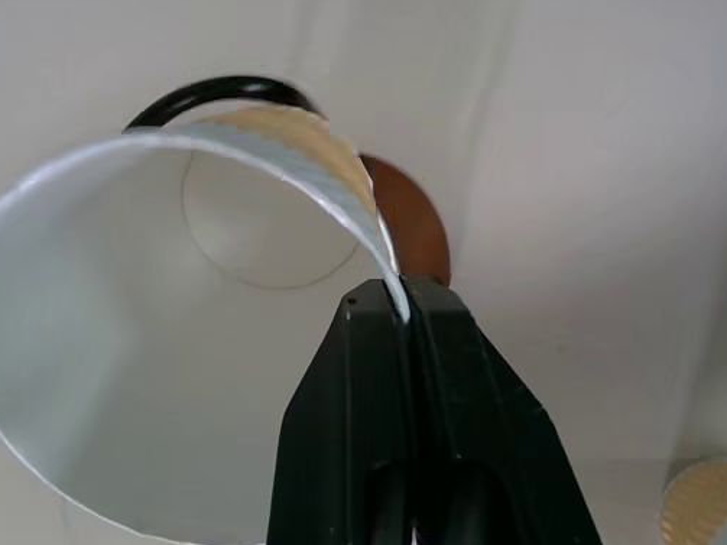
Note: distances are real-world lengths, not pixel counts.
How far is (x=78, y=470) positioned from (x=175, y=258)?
77 millimetres

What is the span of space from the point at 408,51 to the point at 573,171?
0.309 ft

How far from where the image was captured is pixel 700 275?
0.812ft

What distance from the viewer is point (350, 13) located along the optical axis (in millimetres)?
273

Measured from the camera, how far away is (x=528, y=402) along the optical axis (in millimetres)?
67

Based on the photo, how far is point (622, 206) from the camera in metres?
0.252

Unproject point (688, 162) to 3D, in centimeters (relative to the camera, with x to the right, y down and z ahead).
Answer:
(13.8, -4.7, 24.7)

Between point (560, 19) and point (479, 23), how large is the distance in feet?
0.116

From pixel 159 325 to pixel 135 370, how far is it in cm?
2.1

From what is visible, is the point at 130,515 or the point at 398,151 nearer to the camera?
the point at 130,515

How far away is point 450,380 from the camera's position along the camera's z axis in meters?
0.067

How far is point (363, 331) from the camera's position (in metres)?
0.075

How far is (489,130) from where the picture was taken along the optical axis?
0.261 meters

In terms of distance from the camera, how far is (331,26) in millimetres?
274

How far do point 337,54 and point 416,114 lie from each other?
5.0 centimetres

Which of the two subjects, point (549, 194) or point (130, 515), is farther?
point (549, 194)

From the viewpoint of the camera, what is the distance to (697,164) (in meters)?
0.247

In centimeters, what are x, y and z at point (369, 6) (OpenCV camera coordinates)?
(0.3, -12.9, 27.1)

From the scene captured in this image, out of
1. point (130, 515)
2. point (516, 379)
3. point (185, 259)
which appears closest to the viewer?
point (516, 379)

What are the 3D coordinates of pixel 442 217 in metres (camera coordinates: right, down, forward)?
(0.036, -0.025, 0.264)

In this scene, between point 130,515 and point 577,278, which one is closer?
point 130,515

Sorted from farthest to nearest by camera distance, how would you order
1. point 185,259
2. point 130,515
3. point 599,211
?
point 599,211 > point 185,259 > point 130,515

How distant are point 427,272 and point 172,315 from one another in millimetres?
136
